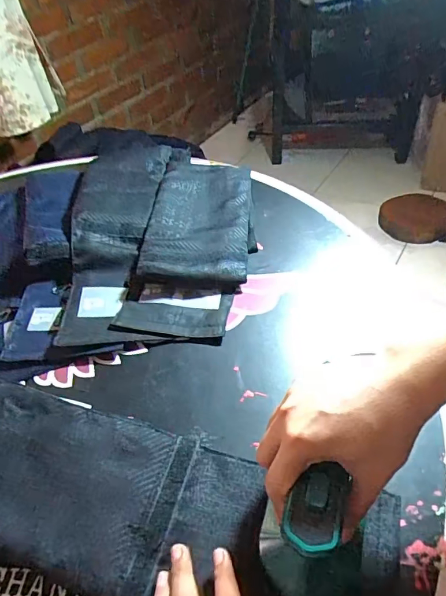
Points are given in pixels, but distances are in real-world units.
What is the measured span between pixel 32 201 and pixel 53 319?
0.26 m

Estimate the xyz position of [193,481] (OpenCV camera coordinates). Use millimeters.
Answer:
(-27, 165, 394)

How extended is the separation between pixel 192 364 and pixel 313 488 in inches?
8.75

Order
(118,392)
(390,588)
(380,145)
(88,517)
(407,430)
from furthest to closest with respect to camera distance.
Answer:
(380,145) → (118,392) → (88,517) → (390,588) → (407,430)

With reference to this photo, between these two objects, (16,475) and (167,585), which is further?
(16,475)

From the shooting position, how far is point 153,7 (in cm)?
153.1

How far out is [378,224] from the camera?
1.47m

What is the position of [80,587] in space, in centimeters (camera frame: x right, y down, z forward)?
(-11.1, 22.5, 34.0)

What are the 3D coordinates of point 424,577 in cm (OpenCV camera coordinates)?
(15.6, 21.7, 33.9)

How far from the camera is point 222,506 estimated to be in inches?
15.08

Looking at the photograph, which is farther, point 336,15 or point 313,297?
point 336,15

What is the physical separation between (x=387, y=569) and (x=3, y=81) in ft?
3.99

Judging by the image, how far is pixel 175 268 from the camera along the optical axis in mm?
560

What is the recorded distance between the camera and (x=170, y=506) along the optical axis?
37.7 cm

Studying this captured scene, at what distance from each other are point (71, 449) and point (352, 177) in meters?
1.69

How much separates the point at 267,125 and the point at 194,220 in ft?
5.69

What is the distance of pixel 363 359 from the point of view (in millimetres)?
424

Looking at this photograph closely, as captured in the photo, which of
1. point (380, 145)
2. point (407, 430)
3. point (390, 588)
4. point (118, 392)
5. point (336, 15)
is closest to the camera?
point (407, 430)

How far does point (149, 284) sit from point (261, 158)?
146.0 centimetres

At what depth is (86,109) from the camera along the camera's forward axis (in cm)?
152.9

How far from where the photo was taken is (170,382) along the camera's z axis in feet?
1.59

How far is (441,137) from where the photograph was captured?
1.39 meters

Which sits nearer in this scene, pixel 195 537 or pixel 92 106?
pixel 195 537
